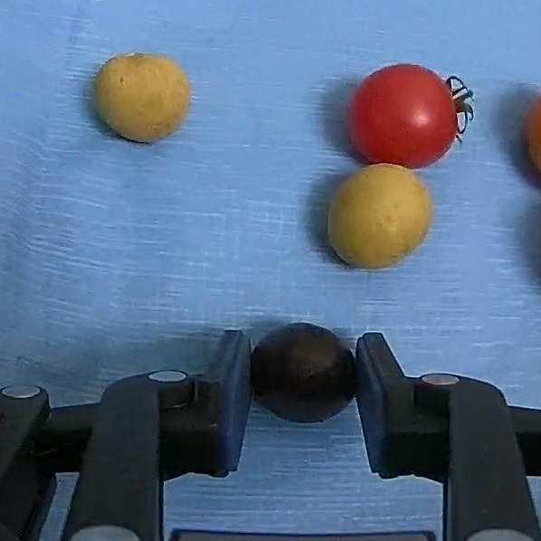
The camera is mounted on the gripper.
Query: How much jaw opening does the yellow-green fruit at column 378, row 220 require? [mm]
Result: Approximately 30mm.
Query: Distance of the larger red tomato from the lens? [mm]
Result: The depth is 188mm.
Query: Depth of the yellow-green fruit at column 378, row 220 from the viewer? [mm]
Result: That's 174mm.
